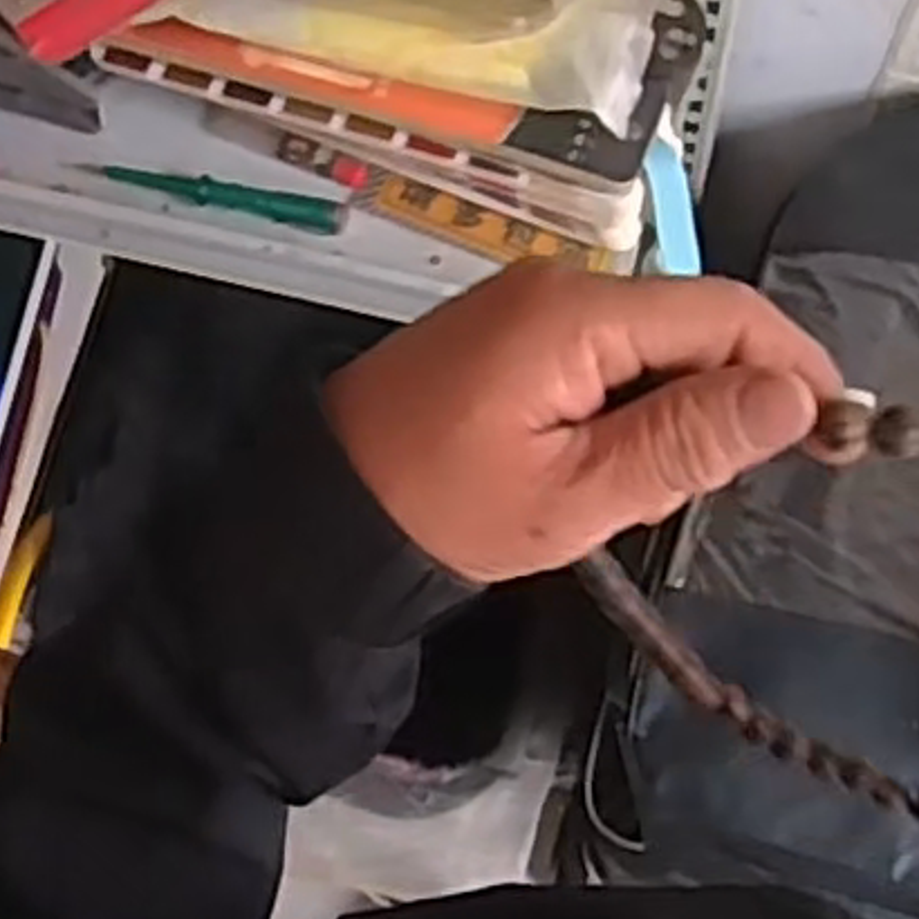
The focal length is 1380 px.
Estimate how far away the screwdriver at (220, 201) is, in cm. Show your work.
Opposite edges: (89, 166), (343, 220)
True span across the view ~ 13.2 cm
Span in pixels = sqrt((343 - 89)**2 + (220 - 166)**2) = 260 px
Distance from the camera = focal length * true span / span in pixels = 1380 * 13.2 / 260 = 70.1 cm
